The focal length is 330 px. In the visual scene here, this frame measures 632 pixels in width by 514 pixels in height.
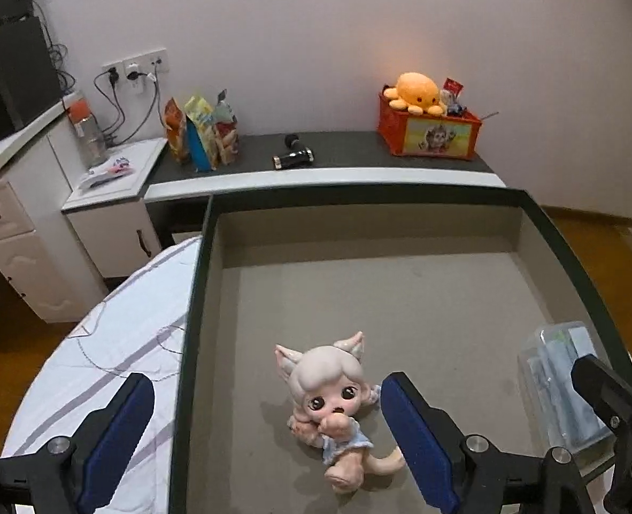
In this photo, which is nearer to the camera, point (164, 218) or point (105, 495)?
point (105, 495)

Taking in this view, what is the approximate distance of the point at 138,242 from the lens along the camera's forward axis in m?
0.97

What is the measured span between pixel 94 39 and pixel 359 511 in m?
1.35

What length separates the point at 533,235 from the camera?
0.825ft

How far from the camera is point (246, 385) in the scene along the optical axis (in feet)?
0.61

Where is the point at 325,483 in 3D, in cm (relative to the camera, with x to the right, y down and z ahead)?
(1.0, 12.0, 14.7)

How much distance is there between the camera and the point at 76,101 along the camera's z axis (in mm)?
836

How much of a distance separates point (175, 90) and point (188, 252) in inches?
39.23

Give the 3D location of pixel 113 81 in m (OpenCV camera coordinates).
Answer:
(-0.684, -0.654, 0.891)

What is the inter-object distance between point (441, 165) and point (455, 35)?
53.4 cm

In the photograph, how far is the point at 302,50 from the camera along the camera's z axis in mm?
966

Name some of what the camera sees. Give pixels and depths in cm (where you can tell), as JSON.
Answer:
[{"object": "orange crate", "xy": [430, 133], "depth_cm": 100.6}, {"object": "striped cloth", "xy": [101, 358], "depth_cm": 19.3}, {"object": "large dark-rimmed tray", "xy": [379, 291], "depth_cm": 24.3}, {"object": "pink cat-eared doll", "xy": [334, 408], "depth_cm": 14.4}, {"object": "low cabinet", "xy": [326, 176]}]

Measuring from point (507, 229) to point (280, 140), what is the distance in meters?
0.96

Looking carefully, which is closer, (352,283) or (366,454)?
(366,454)

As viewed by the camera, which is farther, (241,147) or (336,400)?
(241,147)

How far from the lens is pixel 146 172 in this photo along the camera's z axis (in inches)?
36.08

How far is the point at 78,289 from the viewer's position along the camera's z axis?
908 mm

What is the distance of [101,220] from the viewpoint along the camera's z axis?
0.88 metres
